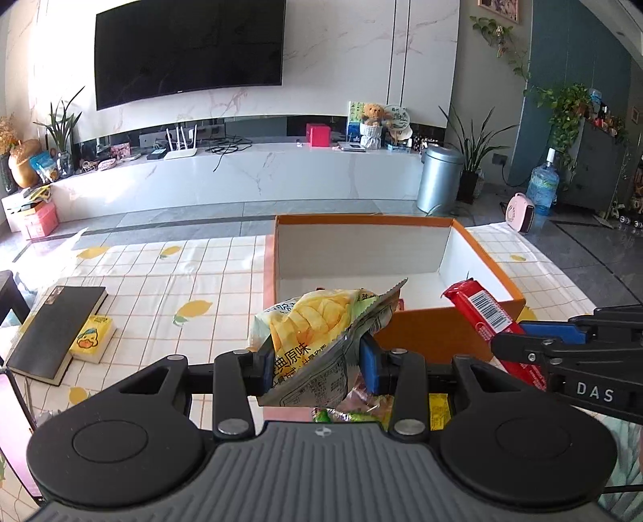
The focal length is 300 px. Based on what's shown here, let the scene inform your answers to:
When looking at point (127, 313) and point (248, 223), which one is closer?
point (127, 313)

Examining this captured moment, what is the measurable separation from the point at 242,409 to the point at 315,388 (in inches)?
2.32

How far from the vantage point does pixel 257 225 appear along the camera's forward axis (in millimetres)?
1504

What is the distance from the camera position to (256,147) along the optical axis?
165.4cm

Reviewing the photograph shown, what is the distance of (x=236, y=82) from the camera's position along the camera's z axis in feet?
4.70

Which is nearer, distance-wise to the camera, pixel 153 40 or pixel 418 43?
pixel 153 40

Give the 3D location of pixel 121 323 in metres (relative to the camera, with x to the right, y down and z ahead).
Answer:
(-0.310, 0.084, 0.381)

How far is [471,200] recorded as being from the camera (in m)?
1.98

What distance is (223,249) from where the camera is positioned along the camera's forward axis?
559 mm

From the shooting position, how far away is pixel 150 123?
1523 millimetres

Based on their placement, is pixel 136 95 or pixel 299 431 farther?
pixel 136 95

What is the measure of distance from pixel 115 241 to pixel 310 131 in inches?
51.94

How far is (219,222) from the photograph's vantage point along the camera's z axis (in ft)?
4.95

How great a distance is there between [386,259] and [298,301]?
1.221ft

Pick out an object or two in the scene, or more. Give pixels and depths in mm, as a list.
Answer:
- chip bag [318,321]: 135 mm

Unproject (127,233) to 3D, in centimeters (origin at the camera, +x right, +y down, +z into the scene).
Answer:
(-107.5, -19.4, 139.5)

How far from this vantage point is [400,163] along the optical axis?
5.762ft

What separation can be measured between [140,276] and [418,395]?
53.1cm
